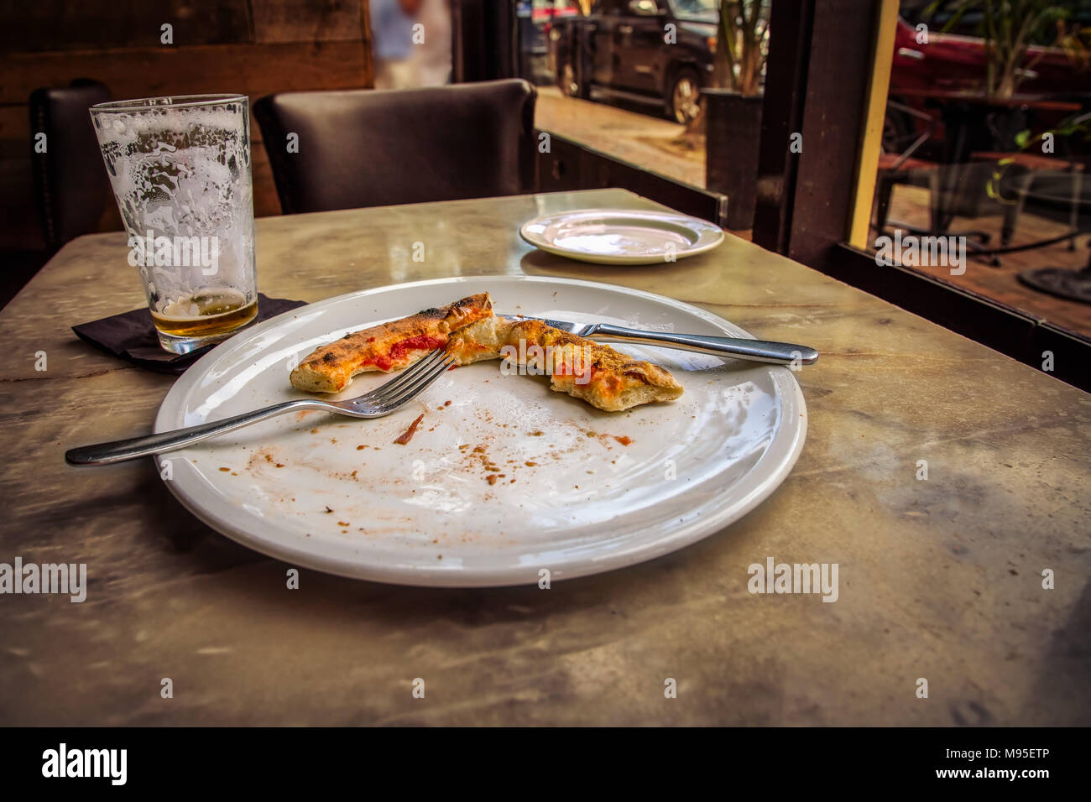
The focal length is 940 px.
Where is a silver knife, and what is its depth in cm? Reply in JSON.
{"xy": [686, 341], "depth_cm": 51.2}
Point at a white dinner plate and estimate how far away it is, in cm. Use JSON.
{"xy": [478, 438], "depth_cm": 45.2}
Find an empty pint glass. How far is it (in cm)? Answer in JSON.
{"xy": [186, 209], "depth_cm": 53.9}
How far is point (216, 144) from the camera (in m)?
0.544
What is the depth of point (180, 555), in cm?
39.0
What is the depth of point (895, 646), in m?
0.346
